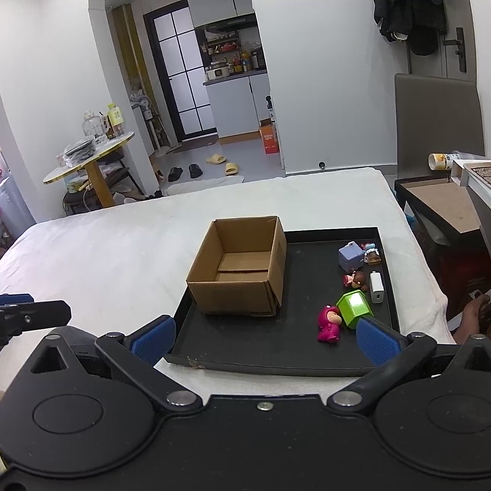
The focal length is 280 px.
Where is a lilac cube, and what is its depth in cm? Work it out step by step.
Location: (350, 254)
Endpoints: (340, 265), (363, 249)
Size in the image = √((363 - 340)² + (265 - 249)²) = 28 px
Actual size ≈ 5.6 cm
Distance = focal length × actual size / size in the image = 280 × 5.6 / 28 = 56.0 cm
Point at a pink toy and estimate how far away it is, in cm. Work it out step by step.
Location: (329, 321)
Endpoints: (326, 342), (332, 306)
Size in the image = √((332 - 326)² + (342 - 306)²) = 36 px
Actual size ≈ 6.1 cm
Distance = focal length × actual size / size in the image = 280 × 6.1 / 36 = 47.4 cm
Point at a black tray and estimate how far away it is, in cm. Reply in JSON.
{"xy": [279, 345], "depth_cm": 46.5}
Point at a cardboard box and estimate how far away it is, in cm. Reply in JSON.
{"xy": [237, 271], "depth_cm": 60.9}
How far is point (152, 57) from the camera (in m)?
2.705
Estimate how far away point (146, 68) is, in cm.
279.4
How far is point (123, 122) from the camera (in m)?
1.214
